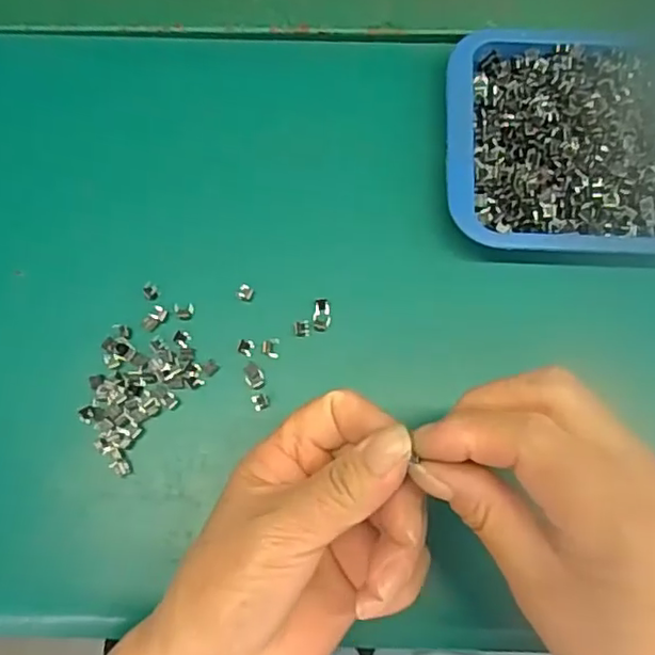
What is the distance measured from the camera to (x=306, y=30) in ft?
1.152

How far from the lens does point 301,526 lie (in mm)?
218

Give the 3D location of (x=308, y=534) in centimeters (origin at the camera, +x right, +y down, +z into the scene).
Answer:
(-0.6, 6.9, 21.7)

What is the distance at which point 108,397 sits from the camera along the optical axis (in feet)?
0.991

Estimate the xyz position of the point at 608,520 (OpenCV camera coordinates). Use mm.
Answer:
(80, 55, 186)

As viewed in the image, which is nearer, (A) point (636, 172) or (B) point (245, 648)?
(B) point (245, 648)

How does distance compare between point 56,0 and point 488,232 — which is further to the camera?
point 56,0

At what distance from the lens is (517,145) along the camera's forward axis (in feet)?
1.009

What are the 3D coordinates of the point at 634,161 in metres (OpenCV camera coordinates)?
(0.140, -0.076, 0.297)

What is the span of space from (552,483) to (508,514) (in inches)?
0.95

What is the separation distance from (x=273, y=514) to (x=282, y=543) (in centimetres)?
1.0

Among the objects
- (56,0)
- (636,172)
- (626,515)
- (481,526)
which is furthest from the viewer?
(56,0)

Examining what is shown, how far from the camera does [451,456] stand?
21.1 cm

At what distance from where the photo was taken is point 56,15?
0.354 meters

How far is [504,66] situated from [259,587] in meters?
0.272

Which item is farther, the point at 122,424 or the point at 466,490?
the point at 122,424

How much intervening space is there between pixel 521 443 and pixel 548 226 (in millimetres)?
142

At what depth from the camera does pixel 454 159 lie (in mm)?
313

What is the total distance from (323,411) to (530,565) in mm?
90

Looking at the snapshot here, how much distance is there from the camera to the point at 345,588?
0.251 meters

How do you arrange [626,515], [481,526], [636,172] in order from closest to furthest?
[626,515] < [481,526] < [636,172]

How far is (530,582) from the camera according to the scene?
20.9 centimetres
